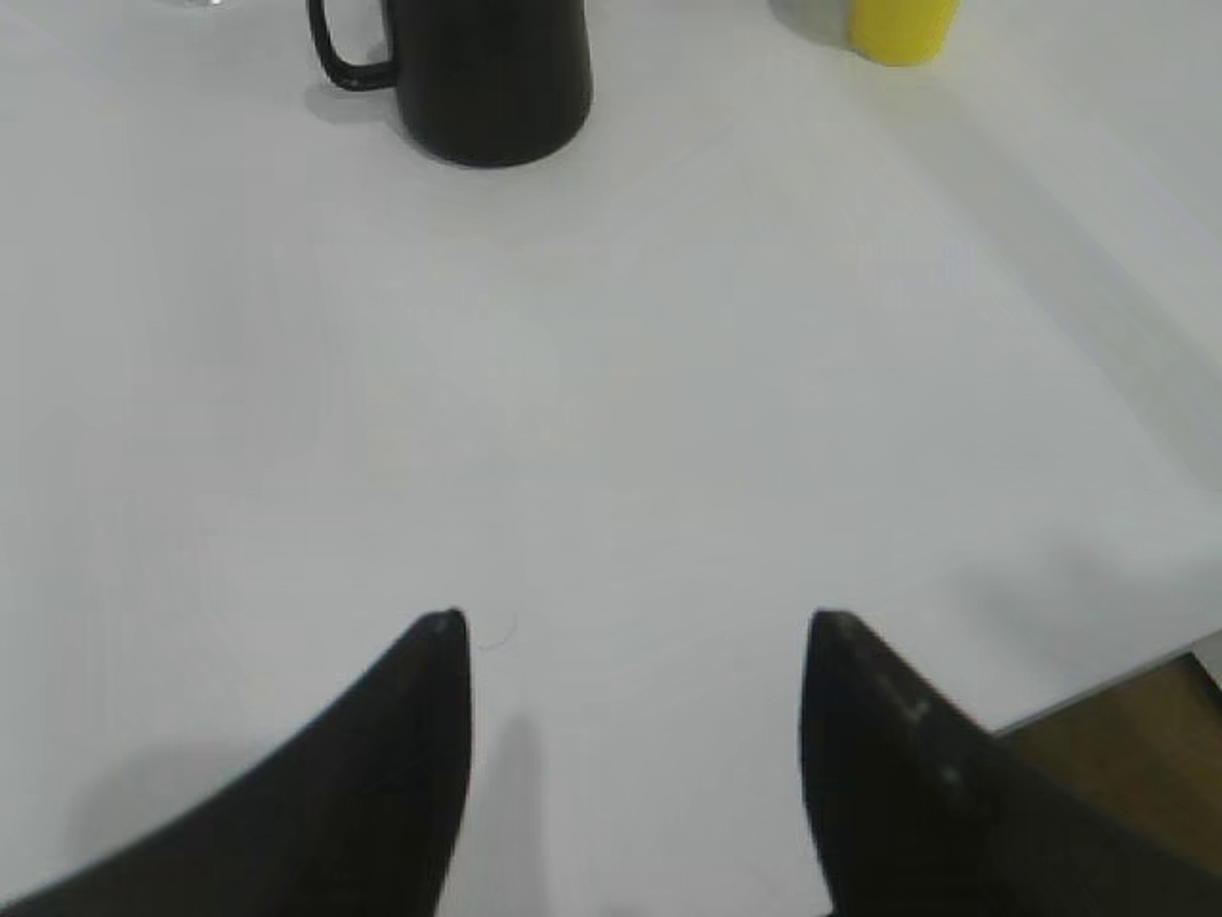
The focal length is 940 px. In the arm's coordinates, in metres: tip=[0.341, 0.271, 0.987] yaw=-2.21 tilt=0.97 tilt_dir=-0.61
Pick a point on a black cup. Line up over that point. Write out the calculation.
Black cup: pixel (489, 75)
Where the gripper would land: (643, 884)
Offset right in the image ≈ -0.060 m
Offset up in the image ≈ 0.290 m
Image right, in the arm's axes = (cos(yaw), sin(yaw)) = (cos(-2.21), sin(-2.21)) = (-0.597, -0.803)
Image up, in the arm's axes = (-sin(yaw), cos(yaw)) = (0.803, -0.597)
Move = offset right * image right + offset up * image up = -0.060 * (-0.597, -0.803) + 0.290 * (0.803, -0.597) = (0.269, -0.125) m
Target = tip + move = (0.341, 0.271) + (0.269, -0.125) = (0.610, 0.146) m
Length of the move = sqrt(0.269^2 + (-0.125)^2) = 0.297 m
Lined up before moving (within 0.02 m)? 0.297 >= 0.02, so no
